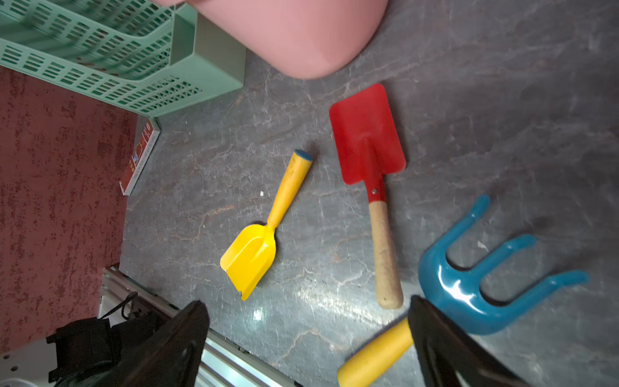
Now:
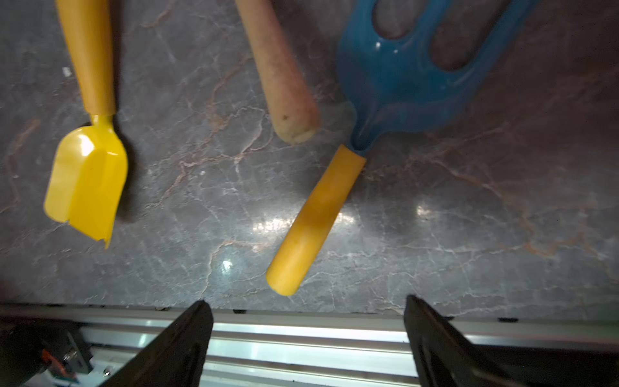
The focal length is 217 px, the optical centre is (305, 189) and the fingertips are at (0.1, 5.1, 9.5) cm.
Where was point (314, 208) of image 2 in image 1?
[384, 347]
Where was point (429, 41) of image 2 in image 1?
[481, 279]
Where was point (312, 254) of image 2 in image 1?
[374, 377]
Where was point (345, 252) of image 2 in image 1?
[397, 386]
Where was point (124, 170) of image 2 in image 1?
[272, 258]
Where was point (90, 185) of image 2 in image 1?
[247, 255]
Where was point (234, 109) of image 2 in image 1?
[348, 256]
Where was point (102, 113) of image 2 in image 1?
[274, 226]
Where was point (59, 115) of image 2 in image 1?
[246, 210]
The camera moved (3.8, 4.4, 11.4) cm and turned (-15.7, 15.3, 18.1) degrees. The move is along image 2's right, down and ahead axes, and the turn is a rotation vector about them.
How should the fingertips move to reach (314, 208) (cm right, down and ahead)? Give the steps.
Same point in image 1: (384, 347)
Lens distortion: small, but non-square pixels can throw off triangulation
Depth by eye: about 12.9 cm
Right of the camera = (x - centre x) * depth / focal length = (314 - 305) * 12.9 / 217 = 0.5 cm
Down from the camera = (y - centre y) * depth / focal length = (208 - 189) * 12.9 / 217 = 1.1 cm
Offset = (right, down, depth) - fingertips = (0.5, 1.1, 12.9) - (0.1, 5.1, 9.5) = (0.4, -4.0, 3.4) cm
Between the fingers? no
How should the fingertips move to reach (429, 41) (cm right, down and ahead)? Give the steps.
Same point in image 1: (481, 279)
Lens distortion: small, but non-square pixels can throw off triangulation
Depth by eye: about 11.0 cm
Right of the camera: about 6.3 cm
Down from the camera: about -7.0 cm
Offset = (right, down, depth) - fingertips = (6.3, -7.0, 11.0) - (0.1, 5.1, 9.5) = (6.2, -12.1, 1.5) cm
Between the fingers? no
